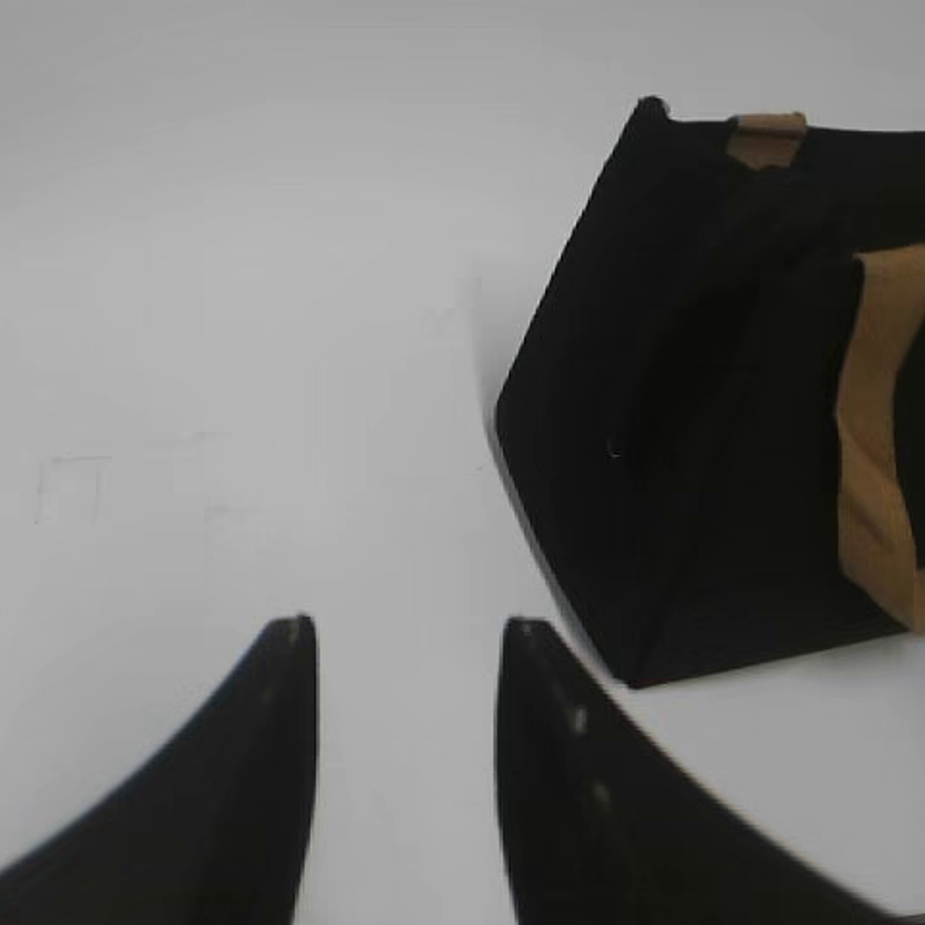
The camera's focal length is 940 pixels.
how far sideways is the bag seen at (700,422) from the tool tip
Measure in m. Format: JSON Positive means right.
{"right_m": 0.10}
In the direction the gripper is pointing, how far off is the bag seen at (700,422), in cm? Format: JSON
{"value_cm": 19}
